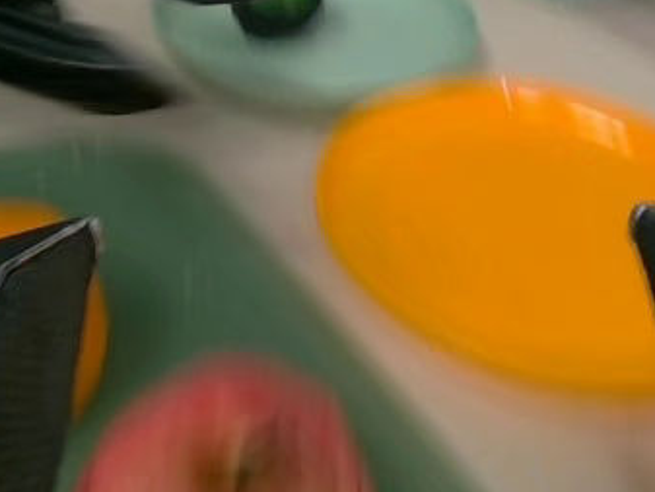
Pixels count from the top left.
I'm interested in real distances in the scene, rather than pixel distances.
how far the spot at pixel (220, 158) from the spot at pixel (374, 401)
around 149 mm
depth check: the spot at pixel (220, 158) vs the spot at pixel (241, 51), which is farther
the spot at pixel (241, 51)
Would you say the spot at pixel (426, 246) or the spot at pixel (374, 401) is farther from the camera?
the spot at pixel (426, 246)
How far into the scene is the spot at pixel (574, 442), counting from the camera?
around 262 mm
